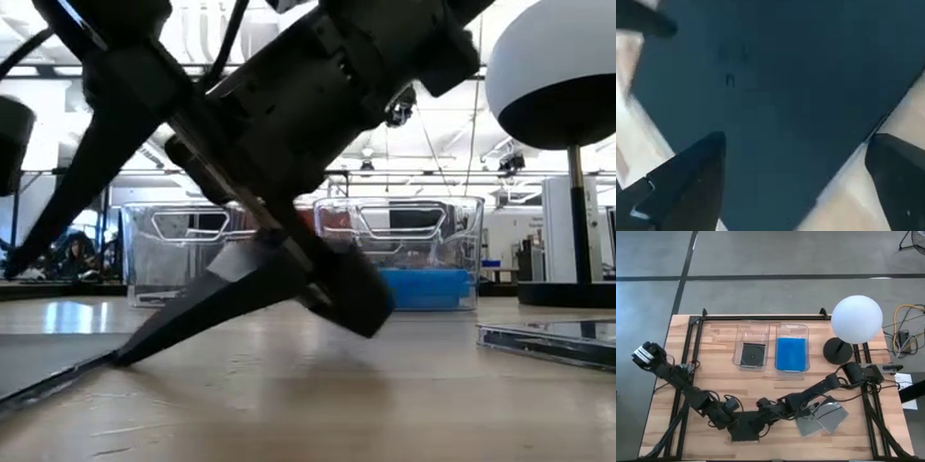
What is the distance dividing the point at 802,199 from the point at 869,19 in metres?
0.063

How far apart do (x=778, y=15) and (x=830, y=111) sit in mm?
37

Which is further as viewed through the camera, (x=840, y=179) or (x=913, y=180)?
(x=840, y=179)

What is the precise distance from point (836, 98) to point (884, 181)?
2.8 centimetres

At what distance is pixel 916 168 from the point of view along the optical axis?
8.1 cm

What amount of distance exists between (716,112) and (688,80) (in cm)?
2.3

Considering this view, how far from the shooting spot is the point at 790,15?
114 millimetres

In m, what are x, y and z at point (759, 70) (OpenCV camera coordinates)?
(-0.004, -0.016, 0.126)

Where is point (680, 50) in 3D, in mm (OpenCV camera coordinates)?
(-41, -30, 157)

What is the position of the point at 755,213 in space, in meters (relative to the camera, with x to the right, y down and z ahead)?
(-0.006, 0.037, 0.137)

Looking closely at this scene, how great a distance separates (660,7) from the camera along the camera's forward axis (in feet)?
0.538

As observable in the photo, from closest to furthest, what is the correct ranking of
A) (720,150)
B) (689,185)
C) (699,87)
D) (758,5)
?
(689,185), (720,150), (758,5), (699,87)

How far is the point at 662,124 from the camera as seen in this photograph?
0.175 m

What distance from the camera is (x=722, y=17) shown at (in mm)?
136

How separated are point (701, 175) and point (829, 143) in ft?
0.156

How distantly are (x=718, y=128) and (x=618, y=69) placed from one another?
0.091 meters

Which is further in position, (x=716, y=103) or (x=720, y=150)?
(x=716, y=103)

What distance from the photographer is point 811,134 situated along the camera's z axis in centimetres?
11.6

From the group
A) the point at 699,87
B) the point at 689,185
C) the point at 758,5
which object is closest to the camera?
the point at 689,185

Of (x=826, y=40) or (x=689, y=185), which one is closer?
(x=689, y=185)

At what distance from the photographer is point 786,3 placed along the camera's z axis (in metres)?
0.114

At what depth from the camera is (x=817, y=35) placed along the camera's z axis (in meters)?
0.108

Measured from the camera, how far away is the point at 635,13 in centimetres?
14.2
